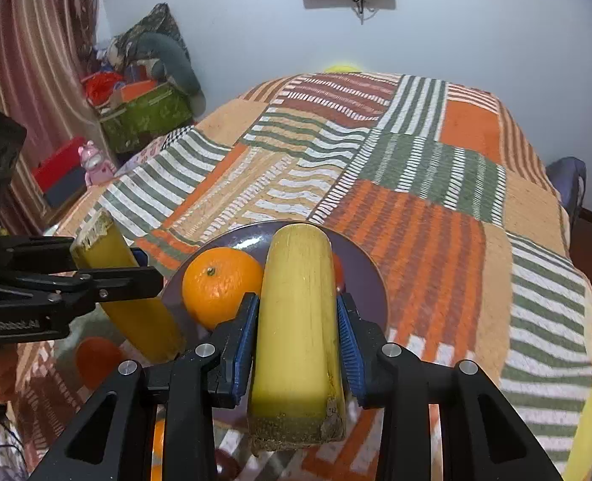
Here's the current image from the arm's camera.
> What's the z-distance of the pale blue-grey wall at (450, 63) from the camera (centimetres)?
80.6 centimetres.
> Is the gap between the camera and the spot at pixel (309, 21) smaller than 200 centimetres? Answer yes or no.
Yes.
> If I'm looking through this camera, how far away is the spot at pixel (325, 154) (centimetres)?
36.6 centimetres.
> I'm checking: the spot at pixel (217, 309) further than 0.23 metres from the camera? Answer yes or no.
No.
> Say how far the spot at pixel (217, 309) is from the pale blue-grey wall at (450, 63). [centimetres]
127.6 centimetres.
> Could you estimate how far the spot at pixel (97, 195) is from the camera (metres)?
0.321 metres.
